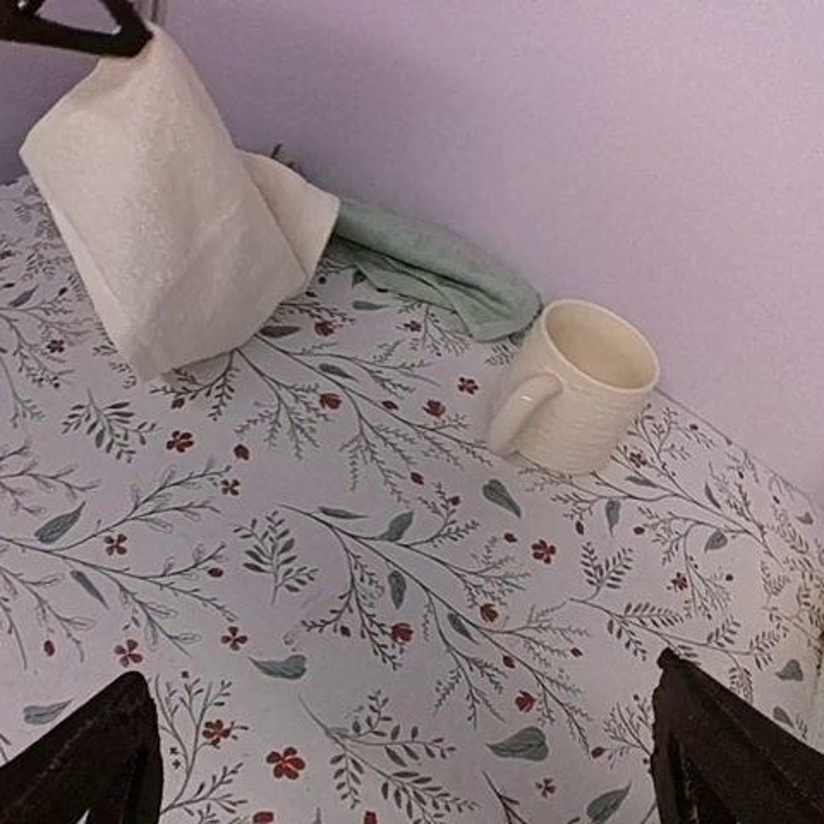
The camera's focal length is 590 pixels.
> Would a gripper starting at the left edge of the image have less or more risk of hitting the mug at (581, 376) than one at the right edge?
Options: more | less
less
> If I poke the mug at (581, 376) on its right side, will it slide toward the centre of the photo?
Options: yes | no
yes
